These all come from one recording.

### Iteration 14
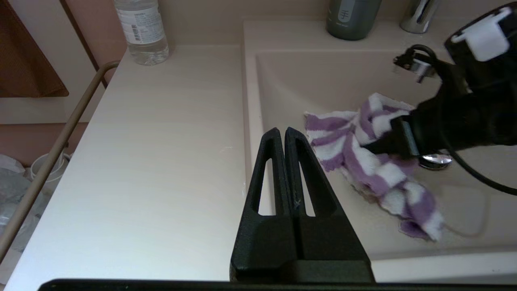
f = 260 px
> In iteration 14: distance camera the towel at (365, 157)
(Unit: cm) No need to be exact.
Close to 36 cm.

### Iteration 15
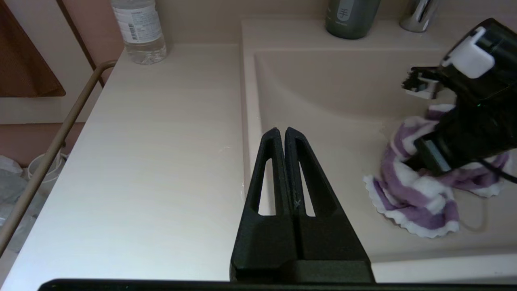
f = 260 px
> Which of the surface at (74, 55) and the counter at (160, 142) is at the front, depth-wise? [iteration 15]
The counter at (160, 142).
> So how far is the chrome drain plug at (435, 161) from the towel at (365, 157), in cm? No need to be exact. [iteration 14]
Around 16 cm.

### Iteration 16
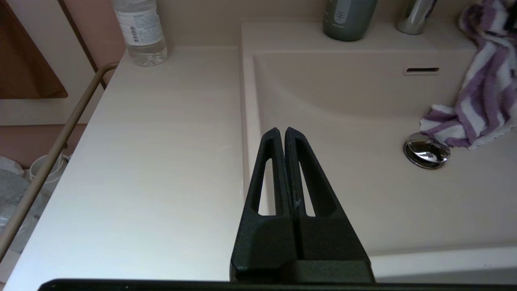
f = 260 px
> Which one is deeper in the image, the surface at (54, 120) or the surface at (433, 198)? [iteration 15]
The surface at (54, 120) lies farther out.
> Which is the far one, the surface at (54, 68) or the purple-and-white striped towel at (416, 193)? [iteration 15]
I think the surface at (54, 68).
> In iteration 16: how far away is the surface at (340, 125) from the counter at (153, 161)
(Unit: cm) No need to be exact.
32 cm or so.
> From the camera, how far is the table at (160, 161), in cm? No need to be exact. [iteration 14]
Estimated at 34 cm.
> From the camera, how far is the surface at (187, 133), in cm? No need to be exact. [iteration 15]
Approximately 37 cm.
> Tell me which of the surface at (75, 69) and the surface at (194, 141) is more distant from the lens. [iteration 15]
Looks like the surface at (75, 69).
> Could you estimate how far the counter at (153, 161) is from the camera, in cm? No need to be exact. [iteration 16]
It's about 34 cm away.
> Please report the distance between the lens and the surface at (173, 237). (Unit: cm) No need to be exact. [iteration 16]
28 cm.
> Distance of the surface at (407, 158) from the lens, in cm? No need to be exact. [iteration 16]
Maybe 44 cm.
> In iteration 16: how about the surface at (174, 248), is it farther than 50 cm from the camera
no
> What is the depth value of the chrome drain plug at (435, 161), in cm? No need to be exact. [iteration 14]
Looks like 42 cm.
